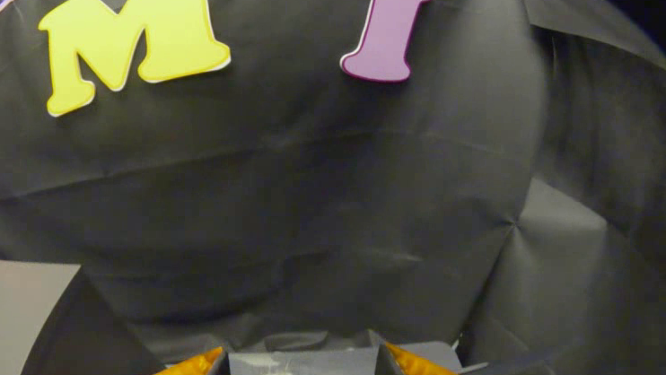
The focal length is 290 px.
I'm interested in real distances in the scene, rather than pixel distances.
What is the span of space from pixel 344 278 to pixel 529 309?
18.44 inches

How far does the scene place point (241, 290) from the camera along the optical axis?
65.3cm

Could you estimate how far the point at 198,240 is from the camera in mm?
540

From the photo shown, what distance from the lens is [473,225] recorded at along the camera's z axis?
571 millimetres

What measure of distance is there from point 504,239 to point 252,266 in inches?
23.23

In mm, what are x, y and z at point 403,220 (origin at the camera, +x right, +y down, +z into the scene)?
(150, 75, 599)

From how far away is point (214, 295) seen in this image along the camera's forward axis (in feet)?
2.106

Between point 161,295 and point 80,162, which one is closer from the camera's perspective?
point 80,162

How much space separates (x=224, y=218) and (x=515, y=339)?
716mm

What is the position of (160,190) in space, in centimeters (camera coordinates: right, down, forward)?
(-30.7, -0.7, 45.5)

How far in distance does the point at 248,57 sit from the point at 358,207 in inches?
15.20

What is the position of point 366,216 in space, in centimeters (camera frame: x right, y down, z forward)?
(7.1, 6.8, 60.1)

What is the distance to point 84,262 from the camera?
470 mm

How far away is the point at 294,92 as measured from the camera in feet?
1.443

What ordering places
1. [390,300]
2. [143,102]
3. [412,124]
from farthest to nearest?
1. [390,300]
2. [412,124]
3. [143,102]

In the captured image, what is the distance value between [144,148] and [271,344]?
32.64 inches

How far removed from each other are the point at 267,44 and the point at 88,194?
438mm

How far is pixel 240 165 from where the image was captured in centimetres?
48.2

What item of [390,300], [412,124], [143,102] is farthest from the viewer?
[390,300]

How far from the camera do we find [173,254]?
54.0 cm

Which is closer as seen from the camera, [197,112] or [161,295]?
[197,112]

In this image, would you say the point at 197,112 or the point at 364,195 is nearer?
the point at 197,112

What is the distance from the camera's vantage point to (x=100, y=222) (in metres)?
0.439
